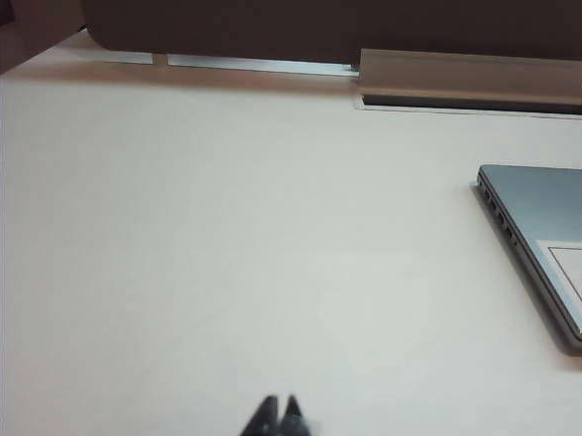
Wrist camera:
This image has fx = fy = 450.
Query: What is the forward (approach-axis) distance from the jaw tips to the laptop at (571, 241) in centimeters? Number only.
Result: 24.5
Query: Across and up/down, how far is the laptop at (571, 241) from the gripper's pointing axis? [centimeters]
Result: 20.0 to the right; 10.0 down
